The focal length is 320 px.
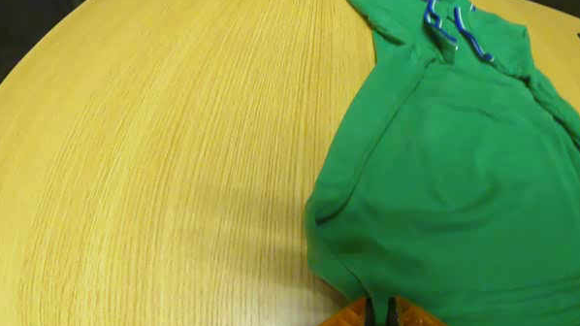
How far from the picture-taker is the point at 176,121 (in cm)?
26.2

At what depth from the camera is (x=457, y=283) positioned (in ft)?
0.548

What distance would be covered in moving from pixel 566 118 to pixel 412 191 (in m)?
0.236

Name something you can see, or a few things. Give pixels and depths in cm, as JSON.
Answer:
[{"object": "wooden table", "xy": [137, 176], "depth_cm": 23.0}, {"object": "green polo shirt", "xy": [472, 184], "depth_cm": 21.0}]

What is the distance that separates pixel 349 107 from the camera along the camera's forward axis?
259mm

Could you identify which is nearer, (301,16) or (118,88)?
(118,88)

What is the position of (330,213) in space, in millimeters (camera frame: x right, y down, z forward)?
(26, 38, 200)

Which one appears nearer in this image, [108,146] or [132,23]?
[108,146]

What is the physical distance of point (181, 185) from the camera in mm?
225

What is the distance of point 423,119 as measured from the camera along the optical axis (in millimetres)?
251

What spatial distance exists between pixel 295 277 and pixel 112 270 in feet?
0.440

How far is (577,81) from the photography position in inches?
12.02

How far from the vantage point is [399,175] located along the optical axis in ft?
0.716

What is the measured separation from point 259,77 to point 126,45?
20.9 cm

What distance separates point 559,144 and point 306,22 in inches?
13.34

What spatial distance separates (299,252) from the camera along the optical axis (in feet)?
0.634

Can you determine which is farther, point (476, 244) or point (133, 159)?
point (133, 159)

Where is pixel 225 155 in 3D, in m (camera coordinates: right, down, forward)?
(-0.051, -0.007, 0.241)
